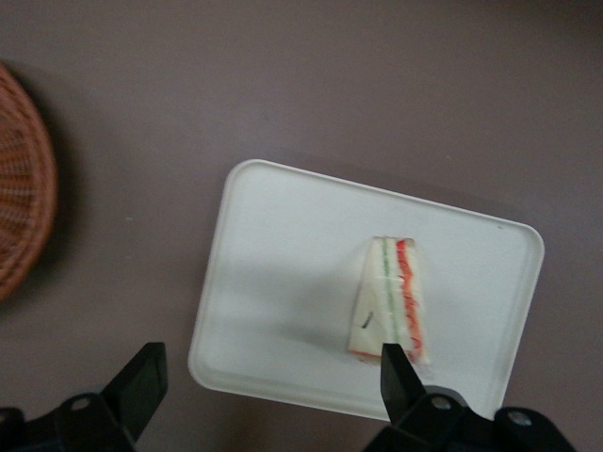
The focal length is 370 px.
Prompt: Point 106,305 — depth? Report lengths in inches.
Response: Looks like 16.1 inches.

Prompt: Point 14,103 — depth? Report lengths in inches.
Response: Looks like 13.3 inches.

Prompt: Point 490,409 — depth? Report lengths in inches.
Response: Looks like 17.7 inches.

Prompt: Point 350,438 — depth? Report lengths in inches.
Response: Looks like 17.4 inches.

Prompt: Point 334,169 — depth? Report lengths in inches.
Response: Looks like 16.4 inches.

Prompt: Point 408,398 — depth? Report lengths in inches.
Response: Looks like 4.4 inches.

